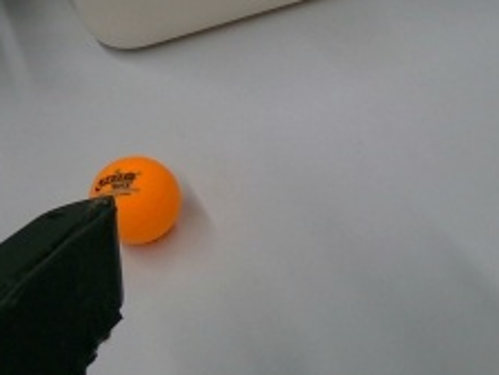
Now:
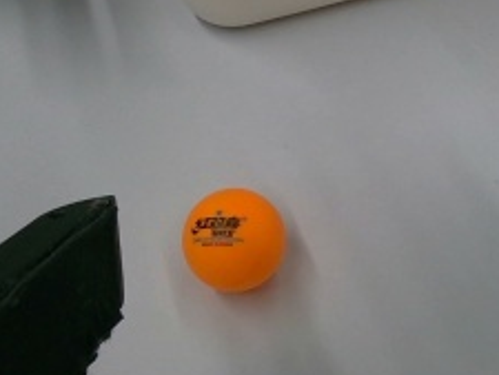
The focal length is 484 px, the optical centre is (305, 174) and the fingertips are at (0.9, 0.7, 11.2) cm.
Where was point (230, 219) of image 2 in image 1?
[127, 174]
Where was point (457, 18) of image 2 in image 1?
[328, 30]
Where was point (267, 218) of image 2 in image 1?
[161, 175]
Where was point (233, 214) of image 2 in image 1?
[130, 170]
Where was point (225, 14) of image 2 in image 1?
[123, 36]
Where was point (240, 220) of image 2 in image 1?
[136, 175]
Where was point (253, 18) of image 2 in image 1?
[150, 39]
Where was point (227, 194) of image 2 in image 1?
[125, 160]
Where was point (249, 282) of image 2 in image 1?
[150, 230]
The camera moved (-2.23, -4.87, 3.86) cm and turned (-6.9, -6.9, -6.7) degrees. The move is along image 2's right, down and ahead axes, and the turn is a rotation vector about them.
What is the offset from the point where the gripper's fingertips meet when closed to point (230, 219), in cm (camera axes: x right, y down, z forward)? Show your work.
In image 1: (127, 174)
Lens distortion: small
With the camera's turn undone = (127, 174) rotated by (6.9, 6.9, 6.7) degrees = (194, 100)
Parallax in y = 100 - 219 = -119 px
Pixels from centre = 100 - 174 = -74 px
Depth = (focal length * move down - pixels from centre * move ahead) / parallax = (484 * (-4.87) - (-74) * 3.86) / (-119) = (-2357.08 - (-285.64)) / (-119) = -2071.44 / (-119) = 17.4 cm
Right of the camera = (x - centre x) * depth / focal length = (230 - 305) * 17.4 / 484 = -2.7 cm
Down from the camera = (y - centre y) * depth / focal length = (219 - 174) * 17.4 / 484 = 1.6 cm
From the fingertips = (right, down, depth) - fingertips = (-2.7, 1.6, 17.4) - (0.9, 0.7, 11.2) = (-3.6, 0.9, 6.2) cm
If I closed now, would that point be between the fingertips? no
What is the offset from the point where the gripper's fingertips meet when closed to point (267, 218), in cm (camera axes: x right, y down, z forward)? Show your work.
In image 1: (161, 175)
Lens distortion: small
With the camera's turn undone = (161, 175) rotated by (6.9, 6.9, 6.7) degrees = (226, 104)
Parallax in y = 104 - 218 = -114 px
Pixels from centre = 104 - 174 = -70 px
Depth = (focal length * move down - pixels from centre * move ahead) / parallax = (484 * (-4.87) - (-70) * 3.86) / (-114) = (-2357.08 - (-270.2)) / (-114) = -2086.88 / (-114) = 18.3 cm
Right of the camera = (x - centre x) * depth / focal length = (267 - 305) * 18.3 / 484 = -1.4 cm
Down from the camera = (y - centre y) * depth / focal length = (218 - 174) * 18.3 / 484 = 1.7 cm
From the fingertips = (right, down, depth) - fingertips = (-1.4, 1.7, 18.3) - (0.9, 0.7, 11.2) = (-2.3, 1.0, 7.1) cm
If I closed now, would that point be between the fingertips? no
